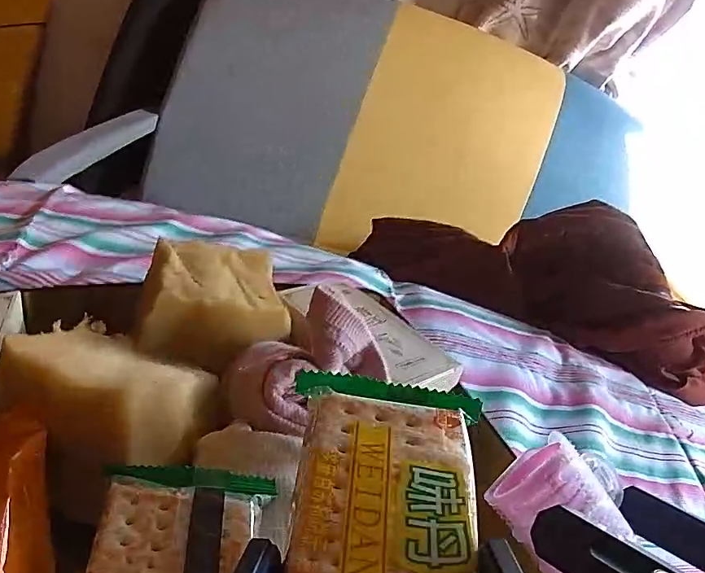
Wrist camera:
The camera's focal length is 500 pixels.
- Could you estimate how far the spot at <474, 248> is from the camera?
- Estimated at 58.6 cm.
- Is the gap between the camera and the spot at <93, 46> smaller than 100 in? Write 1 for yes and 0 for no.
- 1
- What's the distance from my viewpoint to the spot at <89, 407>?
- Estimated at 14.5 cm.
